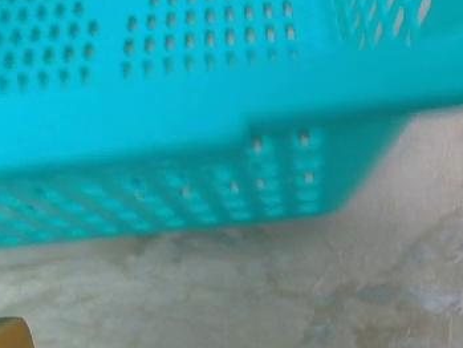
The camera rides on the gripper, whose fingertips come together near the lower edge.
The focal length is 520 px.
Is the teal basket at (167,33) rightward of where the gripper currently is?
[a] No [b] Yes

a

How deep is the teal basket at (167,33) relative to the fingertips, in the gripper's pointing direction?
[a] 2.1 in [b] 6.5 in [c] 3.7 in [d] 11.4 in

b

